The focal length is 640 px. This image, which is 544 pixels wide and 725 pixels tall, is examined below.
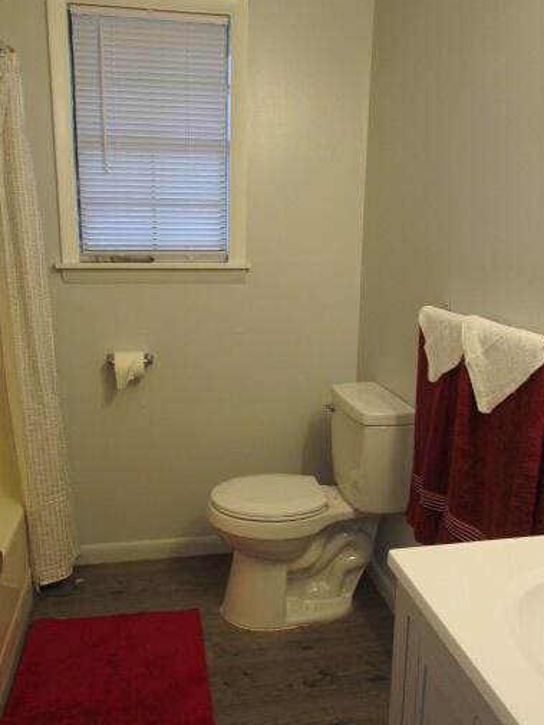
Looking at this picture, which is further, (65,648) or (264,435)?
(264,435)

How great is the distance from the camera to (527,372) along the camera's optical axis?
138 centimetres

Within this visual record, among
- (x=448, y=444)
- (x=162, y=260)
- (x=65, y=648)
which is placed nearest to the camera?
(x=448, y=444)

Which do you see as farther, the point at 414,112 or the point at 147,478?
the point at 147,478

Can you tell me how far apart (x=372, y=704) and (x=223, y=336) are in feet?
4.71

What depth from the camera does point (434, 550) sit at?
41.3 inches

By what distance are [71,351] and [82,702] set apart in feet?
4.12

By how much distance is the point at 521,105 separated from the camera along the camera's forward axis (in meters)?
1.56

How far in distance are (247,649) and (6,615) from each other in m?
0.79

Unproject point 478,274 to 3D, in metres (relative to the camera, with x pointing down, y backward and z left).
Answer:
(-0.24, -1.76, -0.56)

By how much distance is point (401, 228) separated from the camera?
7.41 feet

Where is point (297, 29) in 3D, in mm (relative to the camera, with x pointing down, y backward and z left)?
(-1236, -2452, -95)

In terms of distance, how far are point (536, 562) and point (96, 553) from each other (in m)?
2.09

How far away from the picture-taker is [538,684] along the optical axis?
752mm

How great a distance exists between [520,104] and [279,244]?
3.87 feet

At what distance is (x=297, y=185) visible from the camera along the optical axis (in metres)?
2.57

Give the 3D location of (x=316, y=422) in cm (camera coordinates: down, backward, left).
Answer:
(26, -278, -19)

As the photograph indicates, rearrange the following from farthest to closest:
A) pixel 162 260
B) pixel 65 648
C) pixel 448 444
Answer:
pixel 162 260 > pixel 65 648 > pixel 448 444

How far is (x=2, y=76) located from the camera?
6.84ft

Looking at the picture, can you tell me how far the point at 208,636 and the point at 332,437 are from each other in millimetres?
860

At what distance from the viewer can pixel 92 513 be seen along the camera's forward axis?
2660 millimetres

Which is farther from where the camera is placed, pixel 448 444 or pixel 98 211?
pixel 98 211

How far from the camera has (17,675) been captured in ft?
6.46
